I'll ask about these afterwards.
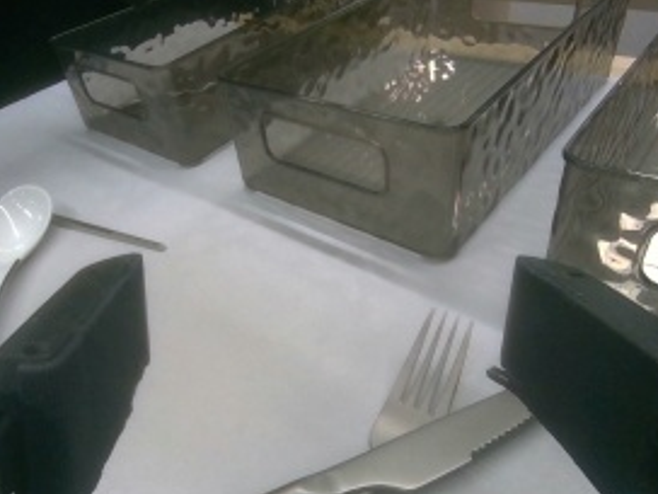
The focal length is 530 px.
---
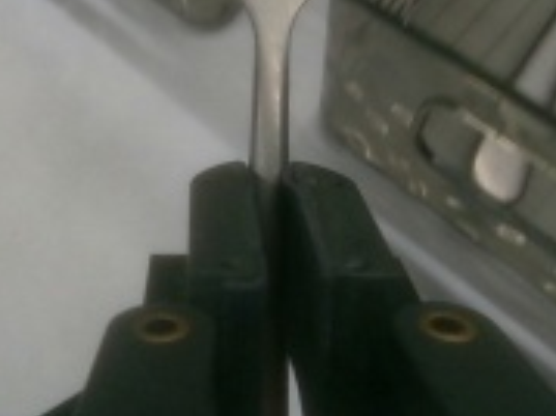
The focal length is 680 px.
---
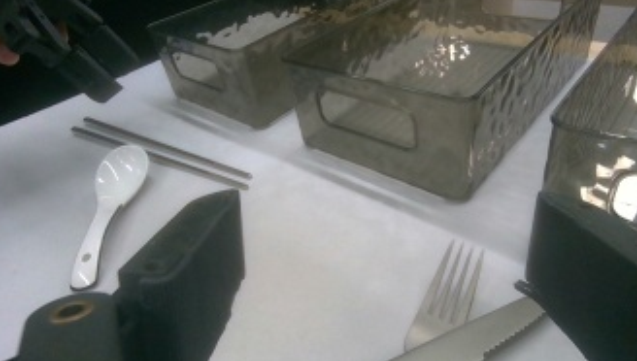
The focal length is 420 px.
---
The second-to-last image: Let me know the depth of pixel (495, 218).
Depth: 0.182 metres.
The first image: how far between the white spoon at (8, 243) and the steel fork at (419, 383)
Close to 0.259 metres.
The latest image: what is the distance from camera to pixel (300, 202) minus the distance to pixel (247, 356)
That's about 0.087 metres.
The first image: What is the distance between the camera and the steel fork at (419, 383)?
The steel fork at (419, 383) sits about 0.223 metres away.
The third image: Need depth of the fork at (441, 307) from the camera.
Maybe 0.214 metres.
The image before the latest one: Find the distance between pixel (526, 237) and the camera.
Depth: 0.179 metres.
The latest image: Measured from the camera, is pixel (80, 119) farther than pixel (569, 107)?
yes
